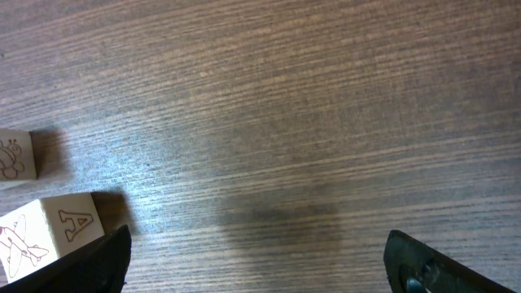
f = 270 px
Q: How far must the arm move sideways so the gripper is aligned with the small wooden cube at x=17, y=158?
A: Left: 132 mm
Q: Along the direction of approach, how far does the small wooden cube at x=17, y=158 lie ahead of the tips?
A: Approximately 55 mm
